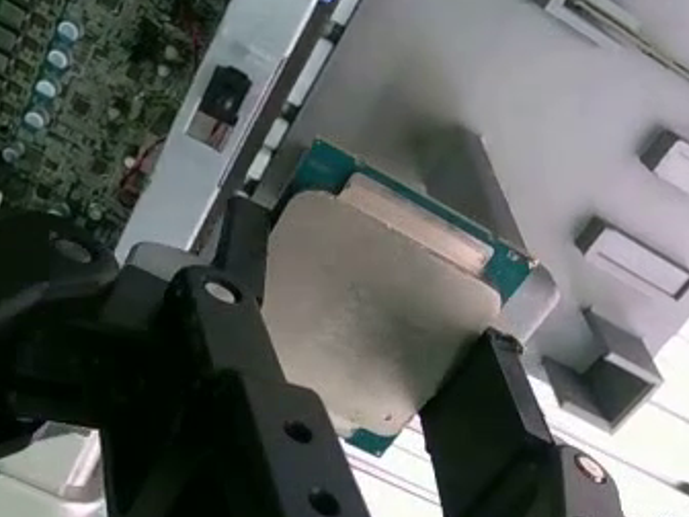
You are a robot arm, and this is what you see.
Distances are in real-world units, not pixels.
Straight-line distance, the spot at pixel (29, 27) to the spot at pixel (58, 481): 7 inches.
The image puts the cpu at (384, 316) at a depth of 6 inches.
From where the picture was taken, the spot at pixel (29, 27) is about 13 inches away.
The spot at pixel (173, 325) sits 4 inches from the camera.
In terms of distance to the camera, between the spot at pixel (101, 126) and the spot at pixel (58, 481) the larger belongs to the spot at pixel (101, 126).
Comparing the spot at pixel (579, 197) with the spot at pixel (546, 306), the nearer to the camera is the spot at pixel (546, 306).
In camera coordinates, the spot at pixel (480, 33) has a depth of 14 inches.
